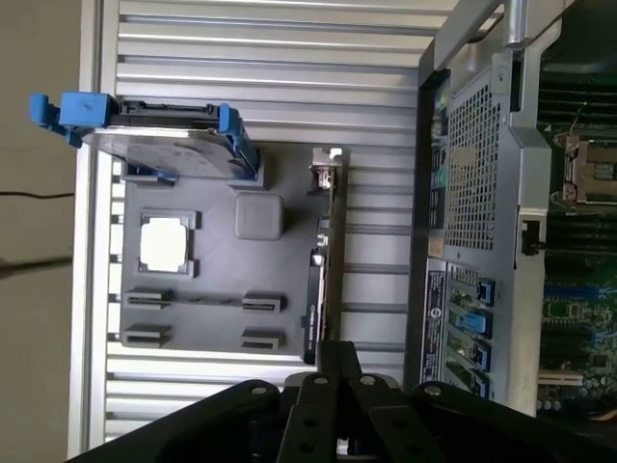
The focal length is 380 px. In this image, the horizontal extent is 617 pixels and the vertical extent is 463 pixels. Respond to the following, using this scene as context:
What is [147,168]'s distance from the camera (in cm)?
33.8

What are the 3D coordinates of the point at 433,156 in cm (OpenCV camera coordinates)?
(11.6, -7.3, 35.4)

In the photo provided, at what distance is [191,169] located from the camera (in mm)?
326

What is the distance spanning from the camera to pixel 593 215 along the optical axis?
356mm

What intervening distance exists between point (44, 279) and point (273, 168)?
1.170 m

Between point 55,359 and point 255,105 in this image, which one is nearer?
point 255,105

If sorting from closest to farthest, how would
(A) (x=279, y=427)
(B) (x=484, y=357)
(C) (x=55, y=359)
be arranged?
(A) (x=279, y=427) < (B) (x=484, y=357) < (C) (x=55, y=359)

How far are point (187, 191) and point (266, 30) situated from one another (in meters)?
0.178

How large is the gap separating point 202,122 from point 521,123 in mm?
187

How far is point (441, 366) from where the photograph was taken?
360mm

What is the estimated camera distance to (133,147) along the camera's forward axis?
25.8 cm

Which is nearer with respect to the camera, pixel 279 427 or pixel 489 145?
pixel 279 427

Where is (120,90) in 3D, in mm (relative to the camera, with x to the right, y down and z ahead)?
(-187, -144, 375)

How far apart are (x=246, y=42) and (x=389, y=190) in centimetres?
20.4

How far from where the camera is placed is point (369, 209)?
379 millimetres

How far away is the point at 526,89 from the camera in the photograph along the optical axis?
0.222m

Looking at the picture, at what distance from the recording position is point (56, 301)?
1195mm

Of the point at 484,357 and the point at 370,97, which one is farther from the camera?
the point at 370,97

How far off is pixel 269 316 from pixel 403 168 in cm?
19.7

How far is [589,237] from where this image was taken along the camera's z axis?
14.06 inches

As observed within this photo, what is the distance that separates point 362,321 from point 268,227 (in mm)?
189

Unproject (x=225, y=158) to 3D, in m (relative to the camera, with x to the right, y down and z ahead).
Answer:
(-0.061, -0.056, 0.277)

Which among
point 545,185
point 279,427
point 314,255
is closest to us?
point 279,427
